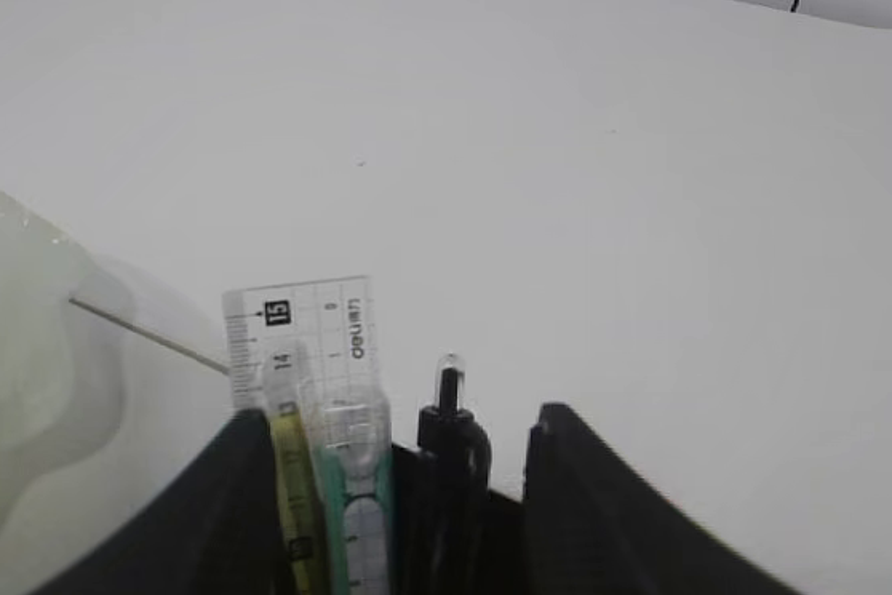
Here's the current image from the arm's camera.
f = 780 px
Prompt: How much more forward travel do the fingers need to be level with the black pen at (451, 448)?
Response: 1.4 in.

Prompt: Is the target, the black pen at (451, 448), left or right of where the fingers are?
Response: Right.

